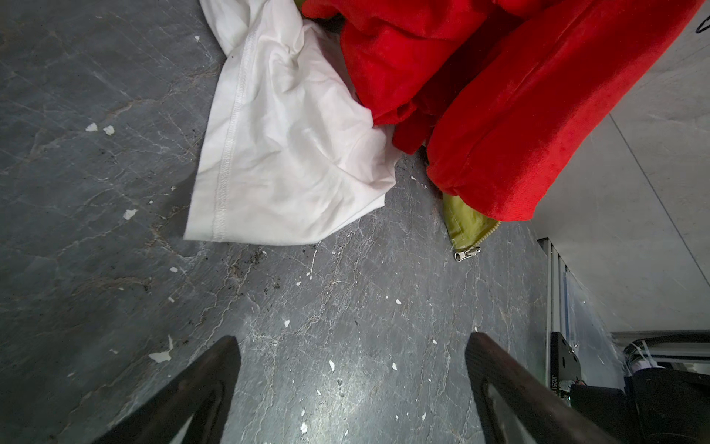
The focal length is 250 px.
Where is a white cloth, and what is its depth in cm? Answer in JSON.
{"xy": [297, 168], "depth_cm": 19.7}
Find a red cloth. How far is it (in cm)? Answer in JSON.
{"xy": [548, 74], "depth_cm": 15.1}
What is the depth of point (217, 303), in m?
0.153
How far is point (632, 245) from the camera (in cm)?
48.0
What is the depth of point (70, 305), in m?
0.118
